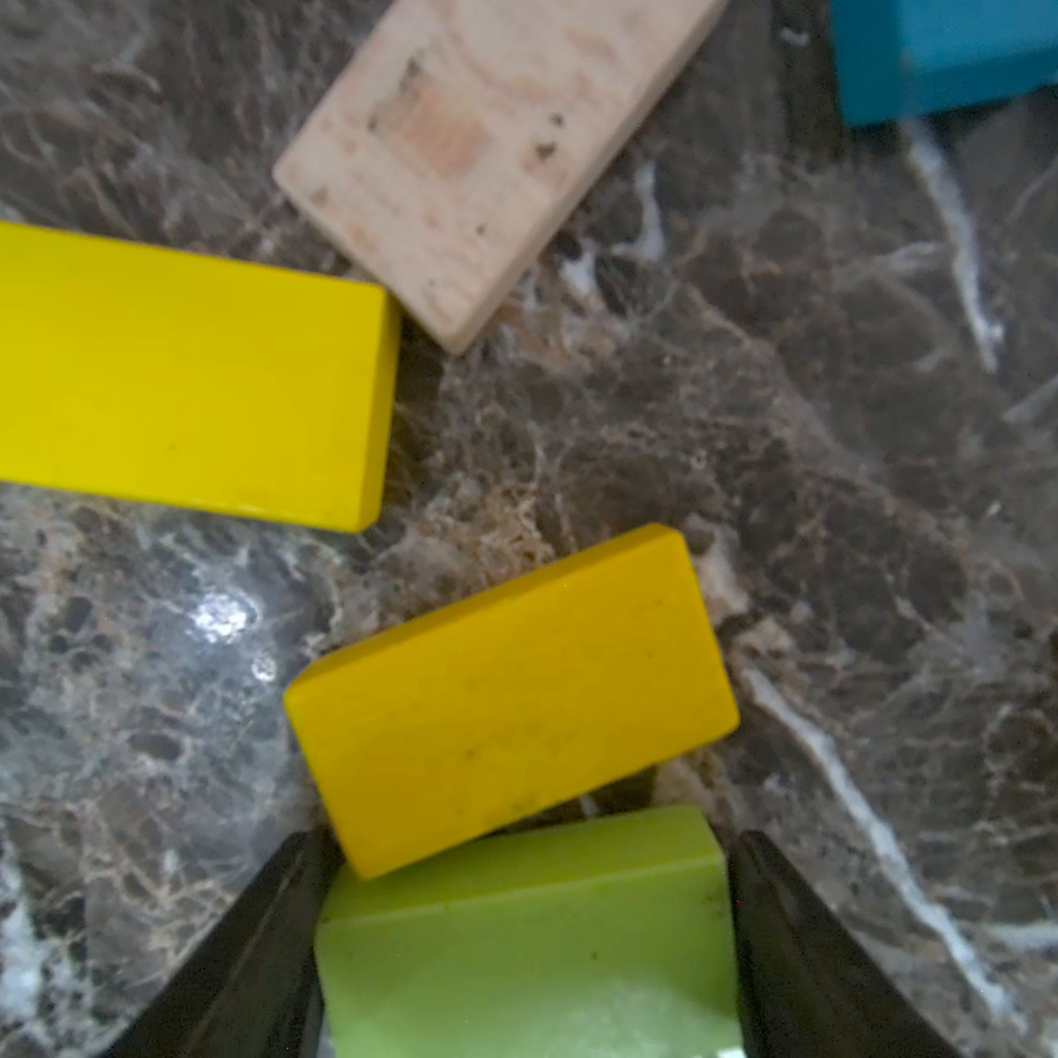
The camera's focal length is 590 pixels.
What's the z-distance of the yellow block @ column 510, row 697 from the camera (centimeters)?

8.3

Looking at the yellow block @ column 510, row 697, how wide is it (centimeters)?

3.1

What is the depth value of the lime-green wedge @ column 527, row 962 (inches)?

3.2

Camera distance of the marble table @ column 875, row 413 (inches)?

3.7

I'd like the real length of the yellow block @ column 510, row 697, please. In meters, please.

0.059

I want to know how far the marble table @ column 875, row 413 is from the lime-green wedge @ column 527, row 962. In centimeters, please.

9.4

